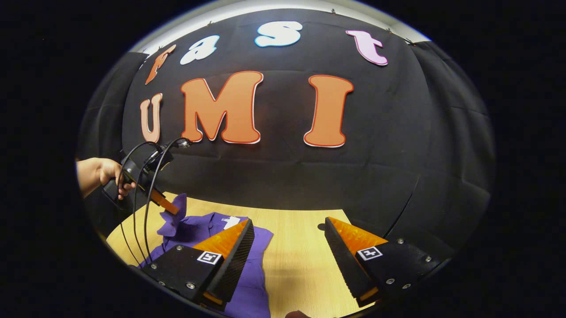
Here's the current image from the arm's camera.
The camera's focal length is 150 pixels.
**Question:** How much distance separates the camera from the worktop near (x=296, y=255)?
A) 106.7 cm B) 37.3 cm C) 22.1 cm D) 63.1 cm
**Answer:** B)

**Question:** closer to camera: pixel (x=257, y=158) or pixel (x=327, y=198)?
A) pixel (x=257, y=158) B) pixel (x=327, y=198)
**Answer:** A)

**Question:** Find the depth of pixel (x=331, y=176).
A) 80.8 cm B) 56.4 cm
**Answer:** B)

**Question:** Give me the direct distance from pixel (x=368, y=205) to the worktop near (x=296, y=255).
A) 47.4 cm B) 137.5 cm C) 96.4 cm D) 67.6 cm
**Answer:** A)

